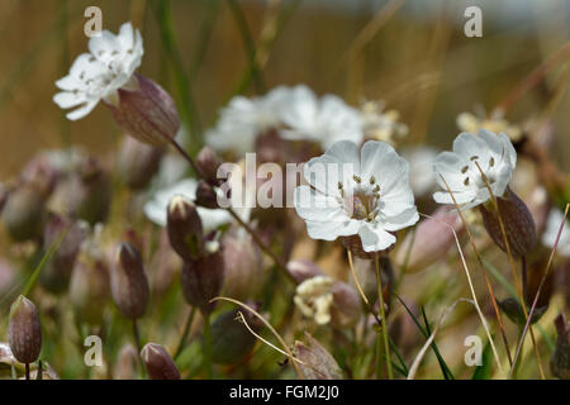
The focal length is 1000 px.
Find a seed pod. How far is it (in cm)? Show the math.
Pixel: (62, 252)
Endpoints: (53, 292), (66, 217)
Size in pixels = √((66 - 53)² + (292 - 217)²) = 76 px
Physical size ≈ 1.8 cm
Depth = focal length · physical size / size in pixels = 1000 · 1.8 / 76 = 23.7 cm
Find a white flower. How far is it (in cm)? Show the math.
Pixel: (357, 194)
Endpoints: (295, 191), (413, 198)
Size in pixels = √((413 - 295)² + (198 - 191)²) = 118 px
Physical size ≈ 2.2 cm
Depth = focal length · physical size / size in pixels = 1000 · 2.2 / 118 = 18.6 cm
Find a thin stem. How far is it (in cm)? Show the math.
Pixel: (383, 320)
Endpoints: (376, 256), (390, 379)
Size in pixels = √((390 - 376)² + (379 - 256)²) = 124 px
Physical size ≈ 2.2 cm
Depth = focal length · physical size / size in pixels = 1000 · 2.2 / 124 = 17.7 cm
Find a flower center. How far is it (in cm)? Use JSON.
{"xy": [361, 199], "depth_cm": 18.9}
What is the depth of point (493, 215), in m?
0.19
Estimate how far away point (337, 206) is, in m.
0.19
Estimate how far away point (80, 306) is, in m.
0.23
